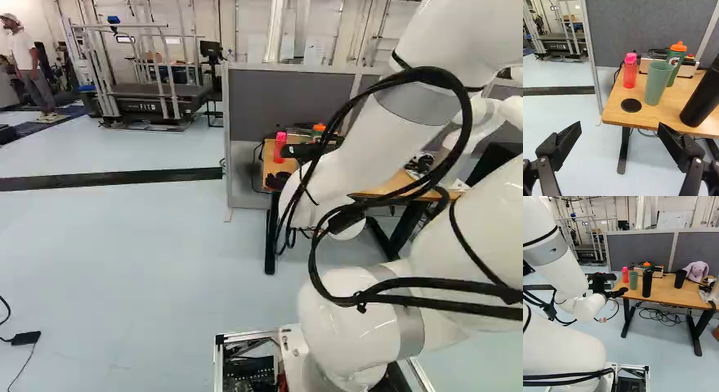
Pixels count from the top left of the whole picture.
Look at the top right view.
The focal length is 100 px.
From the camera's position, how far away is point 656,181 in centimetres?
74.1

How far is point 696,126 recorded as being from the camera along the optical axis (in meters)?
0.349

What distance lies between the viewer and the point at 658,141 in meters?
1.004

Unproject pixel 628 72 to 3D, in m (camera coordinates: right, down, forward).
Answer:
(0.035, -0.129, 0.492)

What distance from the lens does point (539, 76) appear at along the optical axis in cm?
215.3

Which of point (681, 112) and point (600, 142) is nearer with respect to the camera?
point (681, 112)

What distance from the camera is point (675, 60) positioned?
473 mm

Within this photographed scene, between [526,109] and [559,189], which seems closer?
[559,189]

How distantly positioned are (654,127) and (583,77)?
6.749ft

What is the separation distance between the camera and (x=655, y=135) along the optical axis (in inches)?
41.77

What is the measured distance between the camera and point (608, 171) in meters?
0.793

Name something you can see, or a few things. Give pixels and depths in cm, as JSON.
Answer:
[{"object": "orange cap", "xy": [678, 47], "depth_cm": 45.2}, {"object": "table", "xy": [615, 108], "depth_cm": 42.4}, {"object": "flat black disc", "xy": [631, 106], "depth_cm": 43.2}, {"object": "pink bottle", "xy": [629, 70], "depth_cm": 48.5}, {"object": "tall black bottle", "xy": [708, 94], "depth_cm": 26.9}, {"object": "green cup", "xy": [658, 83], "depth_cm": 36.5}]

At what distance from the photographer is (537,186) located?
70.1 cm

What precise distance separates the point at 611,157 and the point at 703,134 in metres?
0.787

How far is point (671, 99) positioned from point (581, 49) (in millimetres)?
3001

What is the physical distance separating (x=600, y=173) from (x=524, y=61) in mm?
4019

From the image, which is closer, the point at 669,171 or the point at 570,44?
the point at 669,171

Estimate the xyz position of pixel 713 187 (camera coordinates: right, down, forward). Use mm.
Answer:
(91, 88, 88)
